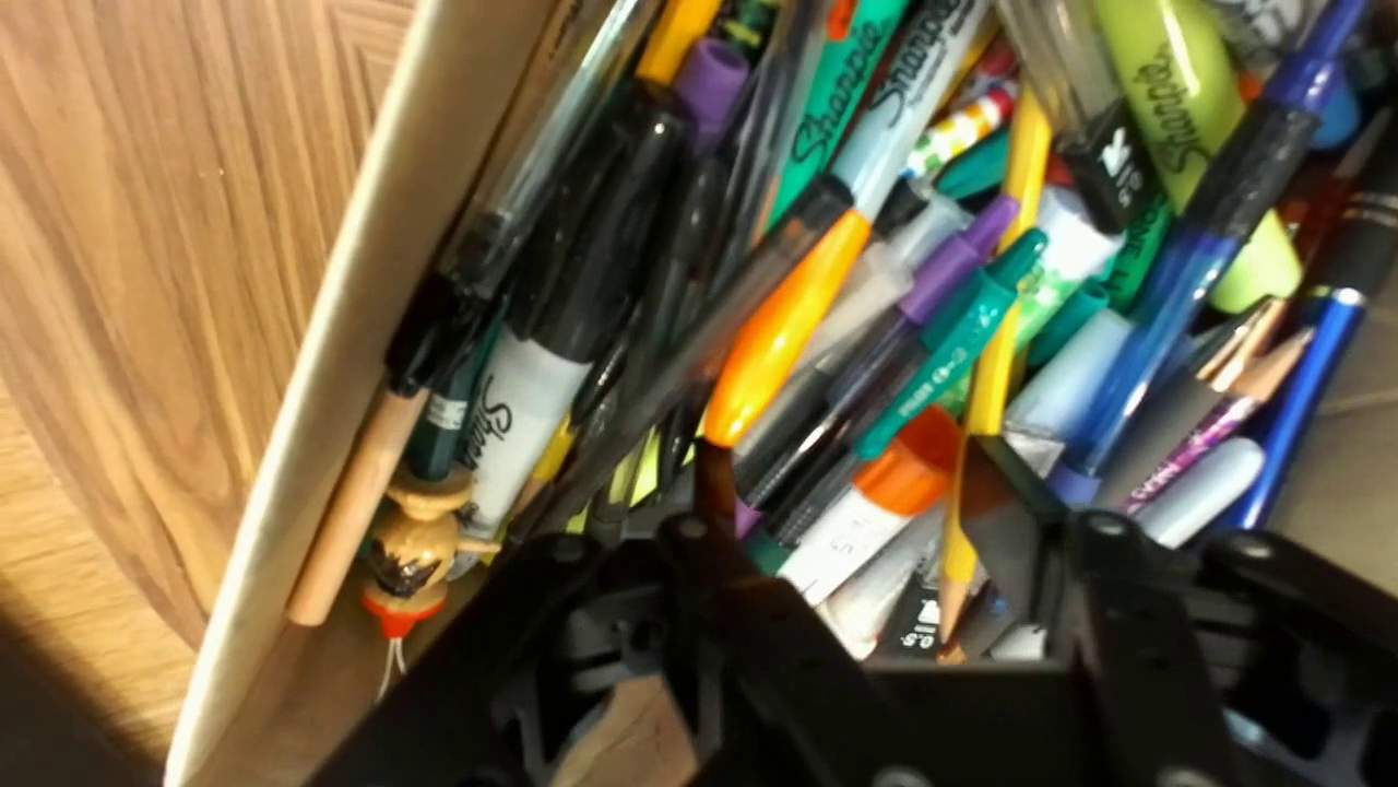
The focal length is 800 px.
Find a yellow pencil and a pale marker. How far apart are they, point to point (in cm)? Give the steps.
Yellow pencil: at (988, 384), depth: about 16.5 cm
Pale marker: at (901, 108), depth: about 14.5 cm
Difference in the image plane: about 5.5 cm
Depth difference = 16.5 - 14.5 = 2.0 cm
Total distance = sqrt(difference in the image plane^2 + depth difference^2) = sqrt(5.5^2 + 2.0^2) = 5.9 cm
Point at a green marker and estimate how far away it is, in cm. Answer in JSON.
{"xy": [838, 103], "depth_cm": 14.2}
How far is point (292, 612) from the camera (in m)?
0.149
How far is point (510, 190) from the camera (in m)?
0.130
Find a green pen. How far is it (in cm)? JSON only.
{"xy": [950, 350], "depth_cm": 16.1}
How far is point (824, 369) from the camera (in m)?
0.173
